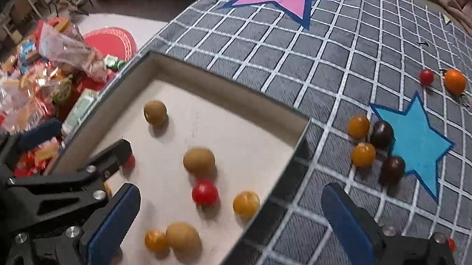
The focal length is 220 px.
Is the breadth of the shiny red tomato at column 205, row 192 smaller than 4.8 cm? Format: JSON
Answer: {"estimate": true}
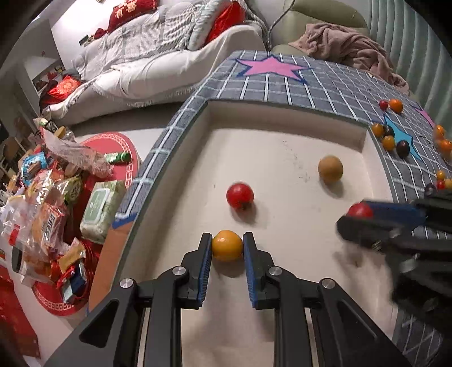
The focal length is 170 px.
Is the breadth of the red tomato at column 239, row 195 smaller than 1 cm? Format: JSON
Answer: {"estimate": false}
